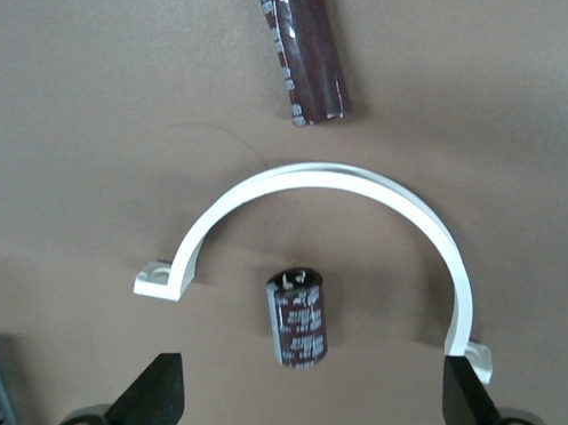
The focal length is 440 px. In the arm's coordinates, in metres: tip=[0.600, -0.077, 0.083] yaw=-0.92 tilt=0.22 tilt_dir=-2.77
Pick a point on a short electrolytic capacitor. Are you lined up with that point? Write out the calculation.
Short electrolytic capacitor: pixel (298, 318)
Going straight down, the gripper lands at: (331, 274)
Error right in the image ~ -0.015 m
Error up in the image ~ -0.011 m
Image right, in the arm's axes = (cos(yaw), sin(yaw)) = (cos(-0.92), sin(-0.92)) = (0.606, -0.796)
Image up, in the arm's axes = (-sin(yaw), cos(yaw)) = (0.796, 0.606)
Move = error right * image right + error up * image up = -0.015 * (0.606, -0.796) + (-0.011) * (0.796, 0.606) = (-0.018, 0.005) m
Target = tip + move = (0.600, -0.077) + (-0.018, 0.005) = (0.582, -0.072) m
Distance to move = sqrt((-0.018)**2 + 0.005**2) = 0.019 m
Lined up (within 0.02 m)? 0.019 < 0.02, so yes
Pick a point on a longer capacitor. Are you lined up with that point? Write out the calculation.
Longer capacitor: pixel (303, 46)
Going straight down, the gripper lands at: (331, 274)
Error right in the image ~ -0.006 m
Error up in the image ~ 0.120 m
Image right, in the arm's axes = (cos(yaw), sin(yaw)) = (cos(-0.92), sin(-0.92)) = (0.606, -0.796)
Image up, in the arm's axes = (-sin(yaw), cos(yaw)) = (0.796, 0.606)
Move = error right * image right + error up * image up = -0.006 * (0.606, -0.796) + 0.120 * (0.796, 0.606) = (0.092, 0.077) m
Target = tip + move = (0.600, -0.077) + (0.092, 0.077) = (0.692, 0.000) m
Distance to move = sqrt(0.092**2 + 0.077**2) = 0.120 m
Lined up (within 0.02 m)? 0.120 >= 0.02, so no
